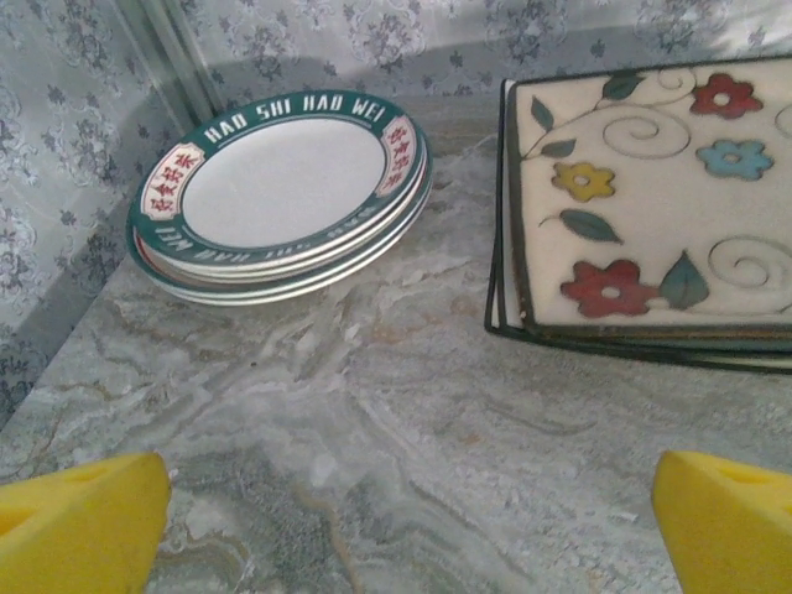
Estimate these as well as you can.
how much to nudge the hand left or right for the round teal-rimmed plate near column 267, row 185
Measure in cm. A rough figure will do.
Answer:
left: 9
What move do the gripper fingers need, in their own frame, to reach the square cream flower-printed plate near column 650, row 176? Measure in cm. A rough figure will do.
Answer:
right: 13, then up: 2, then forward: 19
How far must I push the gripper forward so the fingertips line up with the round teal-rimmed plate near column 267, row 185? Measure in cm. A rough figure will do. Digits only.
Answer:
24
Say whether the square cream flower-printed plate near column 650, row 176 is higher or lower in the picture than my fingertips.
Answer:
higher
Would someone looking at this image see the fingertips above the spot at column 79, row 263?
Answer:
no
